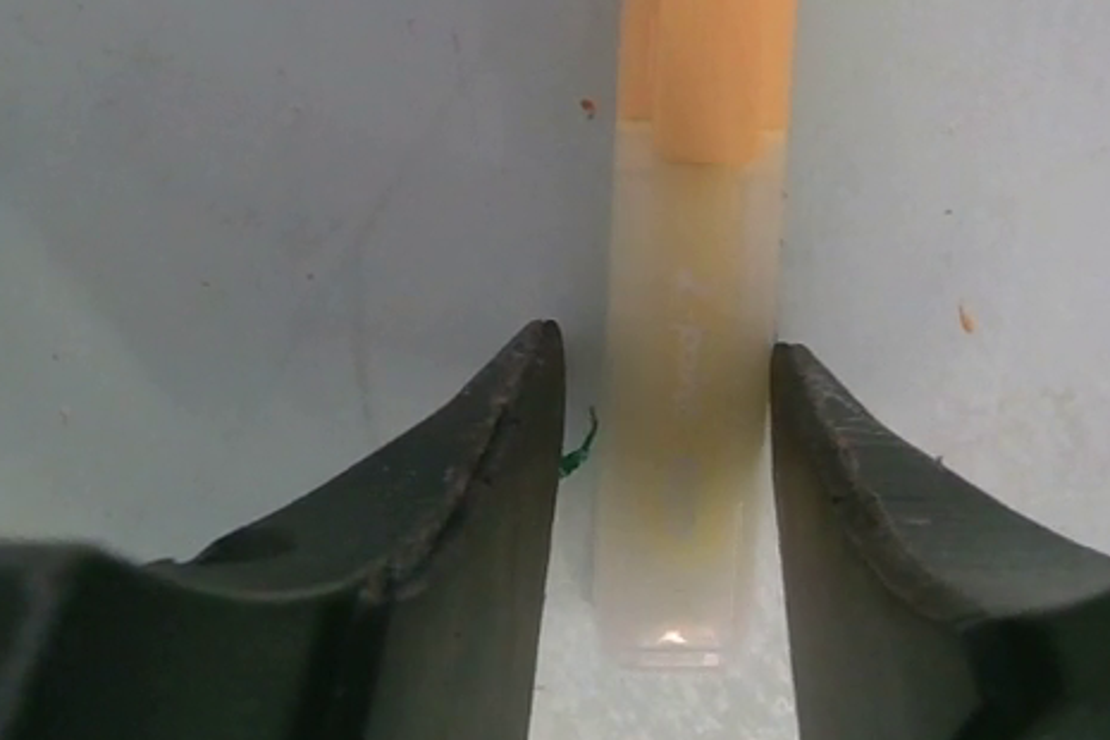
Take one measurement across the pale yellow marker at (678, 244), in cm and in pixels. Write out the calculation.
True size ≈ 2.3 cm
Opposite edges: (611, 241), (778, 250)
Size in the image = sqrt((778 - 611)^2 + (250 - 241)^2) = 167 px
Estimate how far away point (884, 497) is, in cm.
8.8
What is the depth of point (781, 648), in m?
0.159
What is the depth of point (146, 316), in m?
0.146
